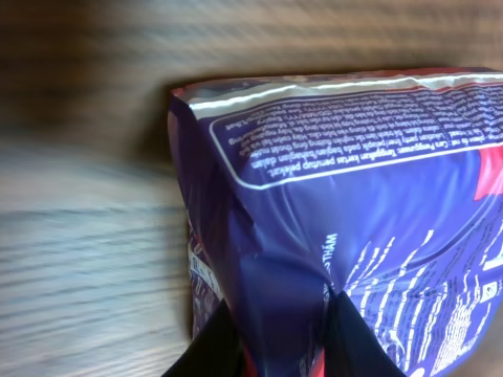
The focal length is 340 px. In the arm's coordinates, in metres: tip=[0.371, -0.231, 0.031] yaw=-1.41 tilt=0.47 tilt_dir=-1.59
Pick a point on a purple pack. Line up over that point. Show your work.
Purple pack: pixel (376, 182)
Going straight down, the gripper lands at: (275, 309)
Error right in the image ~ 0.020 m
Error up in the image ~ 0.040 m
Image right, in the arm's axes = (cos(yaw), sin(yaw)) = (cos(-1.41), sin(-1.41)) = (0.160, -0.987)
Image up, in the arm's axes = (-sin(yaw), cos(yaw)) = (0.987, 0.160)
Move = error right * image right + error up * image up = 0.020 * (0.160, -0.987) + 0.040 * (0.987, 0.160) = (0.043, -0.013) m
Goal = tip + move = (0.371, -0.231) + (0.043, -0.013) = (0.414, -0.244) m
Distance to move = sqrt(0.043**2 + (-0.013)**2) = 0.045 m
Lined up before moving (within 0.02 m)? 0.045 >= 0.02, so no
